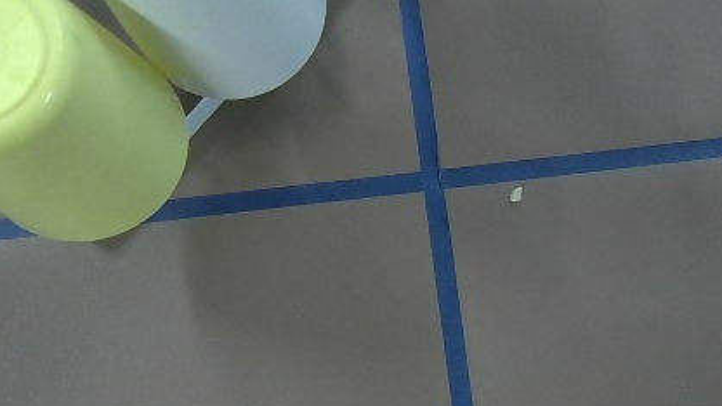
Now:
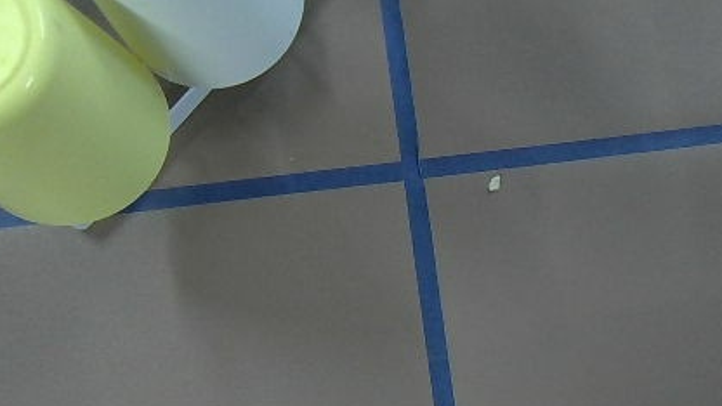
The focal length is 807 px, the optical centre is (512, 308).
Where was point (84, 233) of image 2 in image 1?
[97, 245]
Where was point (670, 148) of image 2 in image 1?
[696, 158]
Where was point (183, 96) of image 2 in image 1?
[197, 105]
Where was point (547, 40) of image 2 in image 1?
[571, 47]
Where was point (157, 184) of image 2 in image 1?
[172, 197]
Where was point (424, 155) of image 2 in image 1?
[444, 165]
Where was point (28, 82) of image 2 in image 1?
[45, 98]
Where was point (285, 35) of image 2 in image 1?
[305, 47]
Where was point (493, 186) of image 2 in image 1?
[515, 197]
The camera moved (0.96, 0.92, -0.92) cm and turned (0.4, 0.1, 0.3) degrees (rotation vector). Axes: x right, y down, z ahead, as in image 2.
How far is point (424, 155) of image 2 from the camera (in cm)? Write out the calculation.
Match in image 1: (444, 165)
Lens distortion: small
Corrected for the turn = (444, 165) rotated by (-0.4, -0.1, -0.3) degrees = (442, 171)
Shift in x = 442 - 424 = 18 px
Pixels from centre = 442 - 512 = -70 px
Depth = (focal length * move right - pixels from centre * move ahead) / shift = (807 * 0.96 - (-70) * (-0.92)) / 18 = (774.72 - 64.4) / 18 = 710.32 / 18 = 39.5 cm
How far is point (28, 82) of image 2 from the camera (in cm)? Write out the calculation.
Match in image 1: (45, 98)
Lens distortion: small
Corrected for the turn = (45, 98) rotated by (-0.4, -0.1, -0.3) degrees = (43, 106)
Shift in y = 106 - 82 = 24 px
Pixels from centre = 106 - 308 = -202 px
Depth = (focal length * move down - pixels from centre * move ahead) / shift = (807 * 0.92 - (-202) * (-0.92)) / 24 = (742.44 - 185.84) / 24 = 556.6 / 24 = 23.2 cm
